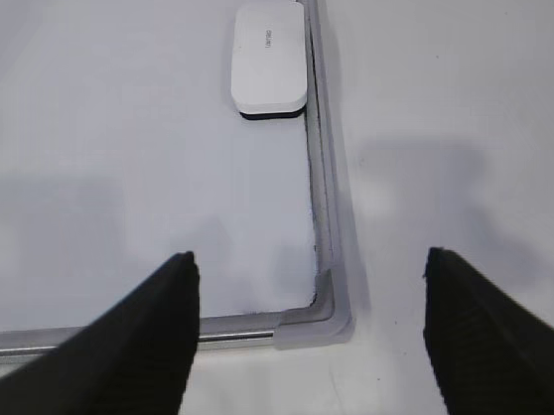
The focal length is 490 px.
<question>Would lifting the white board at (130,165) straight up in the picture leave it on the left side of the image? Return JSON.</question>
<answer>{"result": "yes"}</answer>
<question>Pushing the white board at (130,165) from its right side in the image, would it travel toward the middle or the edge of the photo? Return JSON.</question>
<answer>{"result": "the edge"}</answer>
